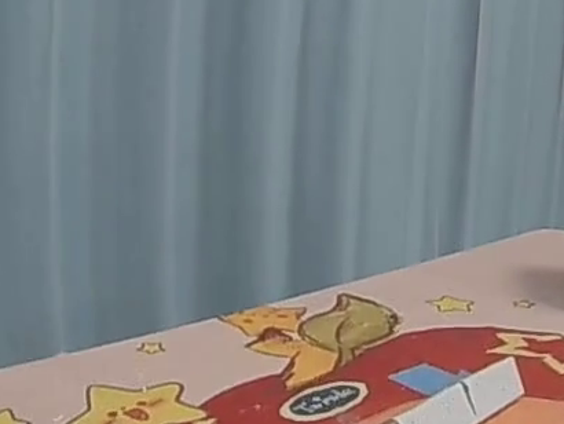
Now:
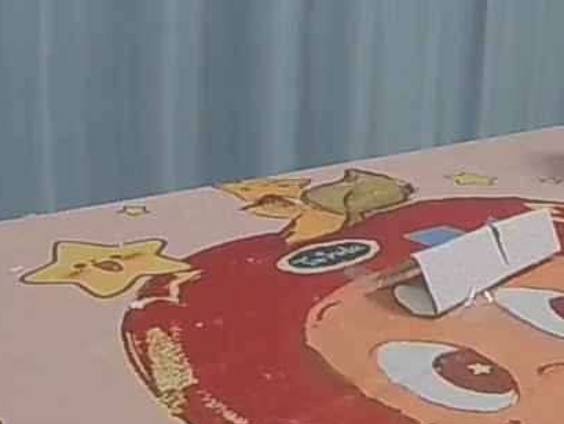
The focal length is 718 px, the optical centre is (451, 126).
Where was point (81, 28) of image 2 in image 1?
[88, 131]
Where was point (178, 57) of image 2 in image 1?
[178, 155]
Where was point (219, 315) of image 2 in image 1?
out of view
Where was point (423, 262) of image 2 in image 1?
[402, 413]
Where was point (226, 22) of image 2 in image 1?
[223, 119]
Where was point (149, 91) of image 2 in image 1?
[151, 188]
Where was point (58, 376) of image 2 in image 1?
out of view
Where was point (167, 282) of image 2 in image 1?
out of view
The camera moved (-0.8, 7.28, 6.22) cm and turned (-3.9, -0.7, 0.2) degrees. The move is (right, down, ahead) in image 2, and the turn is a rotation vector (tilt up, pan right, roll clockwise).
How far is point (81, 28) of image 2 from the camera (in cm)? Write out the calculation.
In image 1: (88, 131)
Lens distortion: too large to triangulate
Depth by eye ≈ 87.5 cm
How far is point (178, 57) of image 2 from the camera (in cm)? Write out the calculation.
In image 1: (178, 155)
Lens distortion: too large to triangulate
Depth by eye ≈ 98.8 cm
